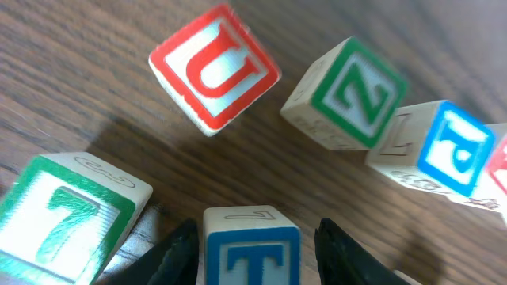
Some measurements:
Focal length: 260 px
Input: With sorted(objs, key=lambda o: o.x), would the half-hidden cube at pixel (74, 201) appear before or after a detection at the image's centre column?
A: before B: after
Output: A
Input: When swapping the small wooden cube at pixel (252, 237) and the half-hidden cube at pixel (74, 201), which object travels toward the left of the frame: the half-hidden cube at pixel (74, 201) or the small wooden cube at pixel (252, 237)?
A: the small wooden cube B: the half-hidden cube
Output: A
